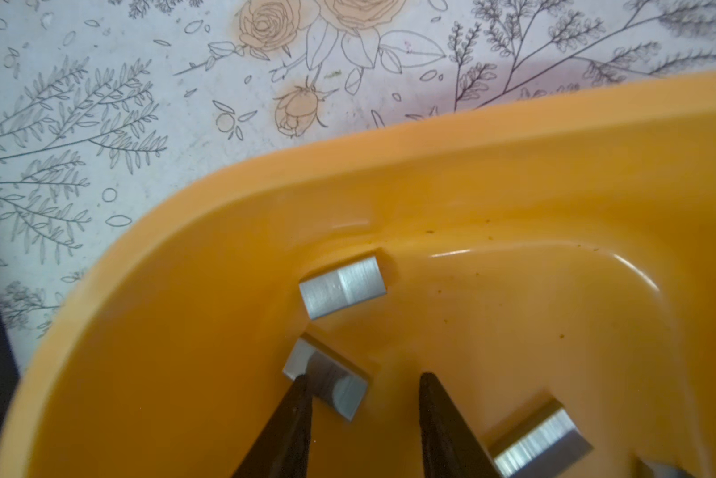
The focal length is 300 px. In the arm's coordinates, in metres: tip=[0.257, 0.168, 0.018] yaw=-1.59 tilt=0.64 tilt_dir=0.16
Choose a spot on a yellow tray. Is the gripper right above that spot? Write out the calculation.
Yellow tray: at (580, 230)
Where the gripper would land: (361, 392)
Offset right in the image ≈ 0.068 m
Offset up in the image ≈ 0.046 m
Image right, in the arm's axes = (cos(yaw), sin(yaw)) = (cos(-1.59), sin(-1.59)) = (-0.019, -1.000)
Image up, in the arm's axes = (-sin(yaw), cos(yaw)) = (1.000, -0.019)
Move = offset right × image right + offset up × image up = 0.068 × (-0.019, -1.000) + 0.046 × (1.000, -0.019) = (0.045, -0.069) m
Target = tip + move = (0.257, 0.168) + (0.045, -0.069) = (0.302, 0.099) m
Length of the move = √(0.045² + (-0.069)²) = 0.082 m
Lined up (within 0.02 m)? 0.082 ≥ 0.02, so no
